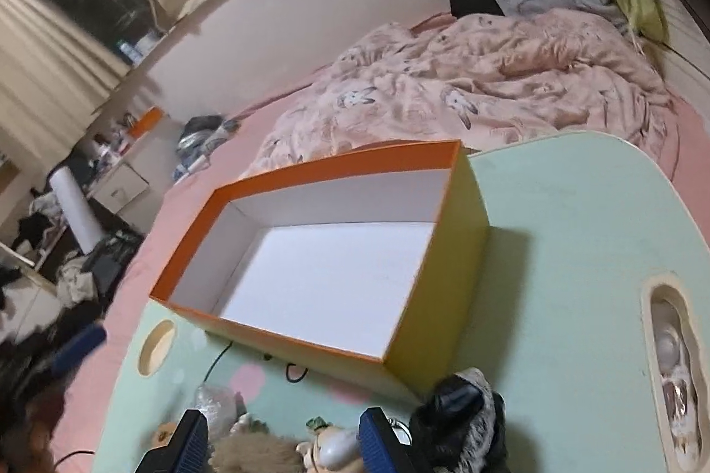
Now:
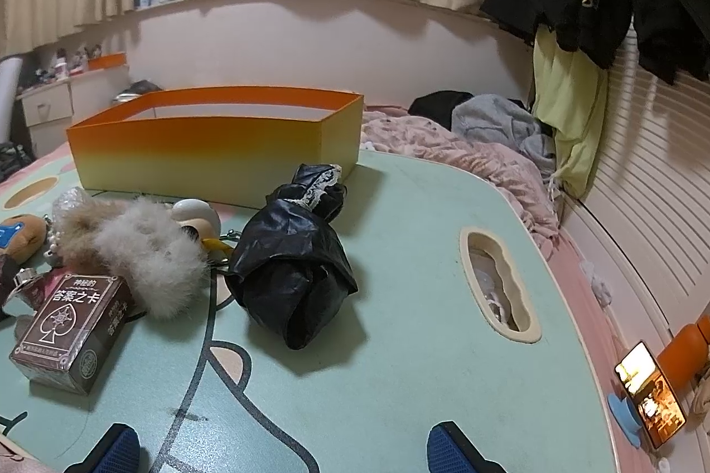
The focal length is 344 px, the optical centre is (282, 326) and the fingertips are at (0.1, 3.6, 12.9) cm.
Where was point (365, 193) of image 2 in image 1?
[511, 277]
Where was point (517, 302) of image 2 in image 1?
[703, 407]
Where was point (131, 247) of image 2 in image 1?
out of view
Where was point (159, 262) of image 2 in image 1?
out of view
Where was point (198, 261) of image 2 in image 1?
out of view
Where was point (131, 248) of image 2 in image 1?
out of view
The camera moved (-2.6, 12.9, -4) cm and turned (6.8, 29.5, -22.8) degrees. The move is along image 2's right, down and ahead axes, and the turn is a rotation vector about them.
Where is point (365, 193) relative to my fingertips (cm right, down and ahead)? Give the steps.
Same point in image 1: (511, 277)
Lens distortion: too large to triangulate
Depth by eye: about 25.3 cm
Right of the camera: about 6.6 cm
Down from the camera: about -10.6 cm
Offset = (right, down, depth) - fingertips = (6.6, -10.6, 25.3) - (0.1, 3.6, 12.9) = (6.5, -14.2, 12.4) cm
If I closed now, would that point be between the fingertips? no
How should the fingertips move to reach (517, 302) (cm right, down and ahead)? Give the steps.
Same point in image 1: (703, 407)
Lens distortion: too large to triangulate
Depth by eye: about 17.3 cm
Right of the camera: about 14.2 cm
Down from the camera: about -1.5 cm
Offset = (right, down, depth) - fingertips = (14.2, -1.5, 17.3) - (0.1, 3.6, 12.9) = (14.1, -5.1, 4.4) cm
If I closed now, would that point be between the fingertips? no
